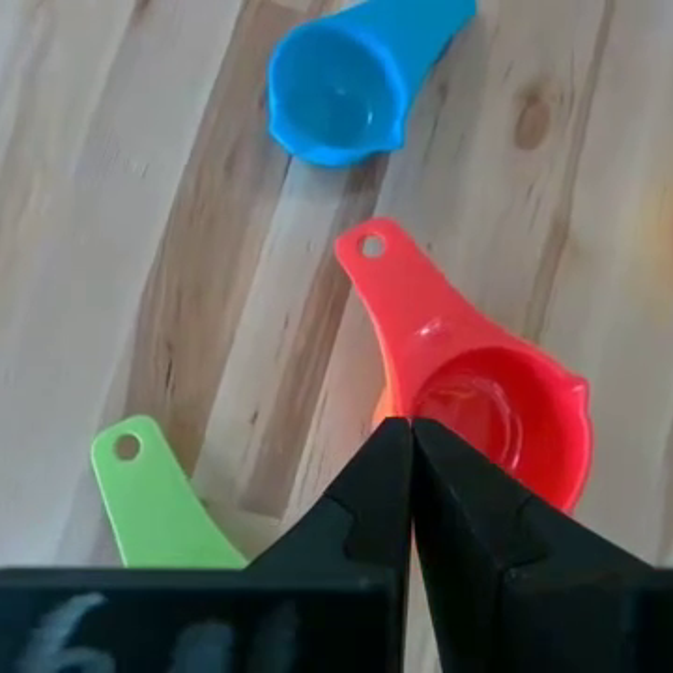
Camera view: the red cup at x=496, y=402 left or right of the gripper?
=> Right.
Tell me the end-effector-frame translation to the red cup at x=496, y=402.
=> Right 51 mm, down 64 mm, forward 151 mm.
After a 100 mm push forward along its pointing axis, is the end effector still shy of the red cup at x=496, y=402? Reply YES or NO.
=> YES.
